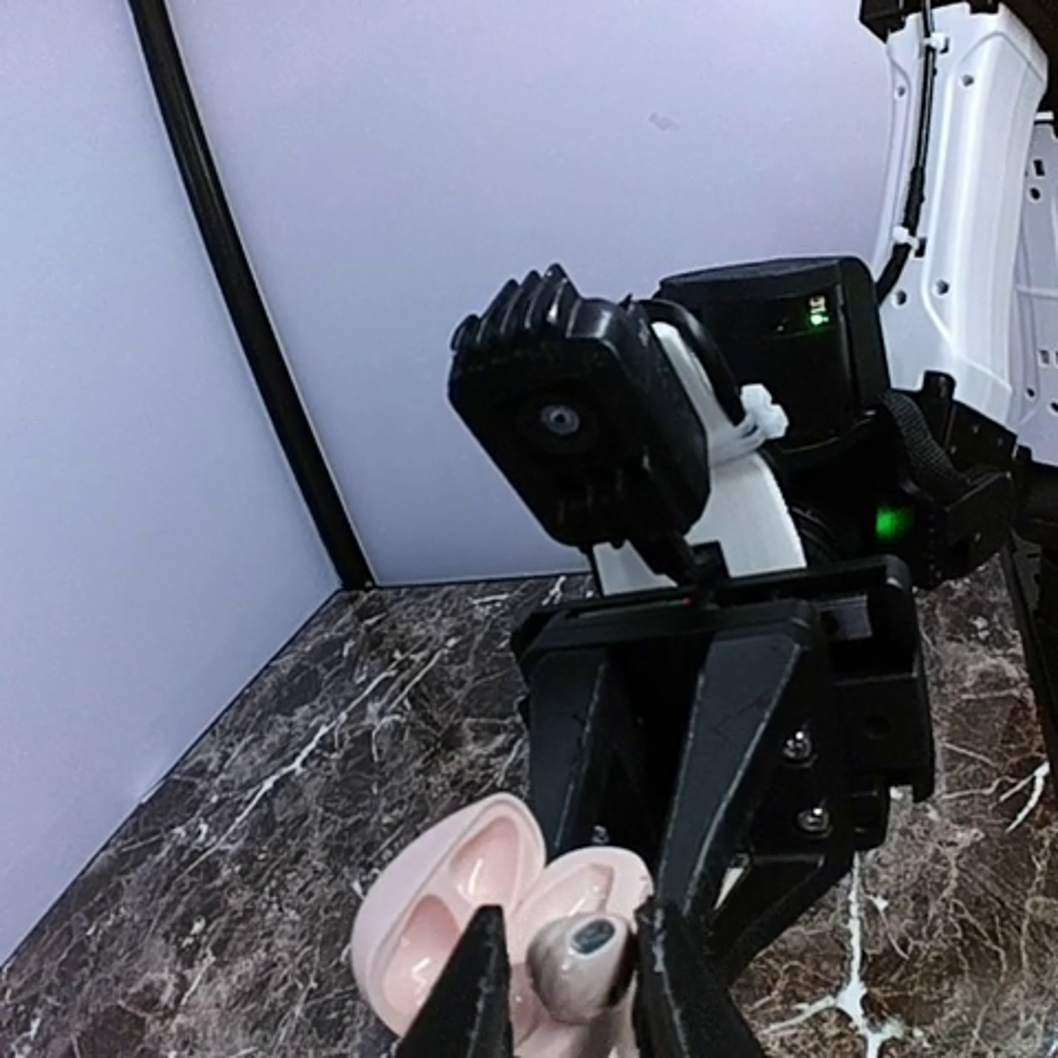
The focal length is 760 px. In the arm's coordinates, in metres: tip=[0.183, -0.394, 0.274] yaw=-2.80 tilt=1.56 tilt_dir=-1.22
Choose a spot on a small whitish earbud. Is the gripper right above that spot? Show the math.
Small whitish earbud: pixel (585, 953)
Where the gripper would land: (594, 967)
Offset right in the picture ≈ -0.001 m
Offset up in the picture ≈ 0.003 m
Picture right, in the arm's axes = (cos(yaw), sin(yaw)) = (cos(-2.80), sin(-2.80)) = (-0.942, -0.335)
Picture up, in the arm's axes = (-sin(yaw), cos(yaw)) = (0.335, -0.942)
Move = offset right × picture right + offset up × picture up = -0.001 × (-0.942, -0.335) + 0.003 × (0.335, -0.942) = (0.002, -0.002) m
Target = tip + move = (0.183, -0.394) + (0.002, -0.002) = (0.185, -0.396) m
Length of the move = √(0.002² + (-0.002)²) = 0.003 m
Lined up (within 0.02 m)? 0.003 < 0.02, so yes
